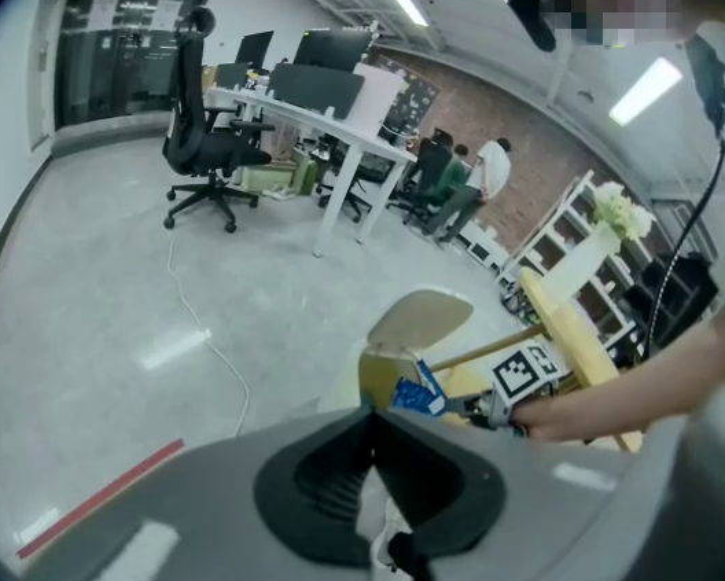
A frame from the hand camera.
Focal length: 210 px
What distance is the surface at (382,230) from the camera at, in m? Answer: 2.076 meters
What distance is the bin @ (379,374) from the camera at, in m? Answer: 0.620 meters
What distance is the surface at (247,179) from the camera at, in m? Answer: 1.458 meters
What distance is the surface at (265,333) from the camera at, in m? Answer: 0.806 meters
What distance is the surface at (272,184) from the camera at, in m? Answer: 1.627 meters
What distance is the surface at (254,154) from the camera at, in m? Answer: 1.011 meters
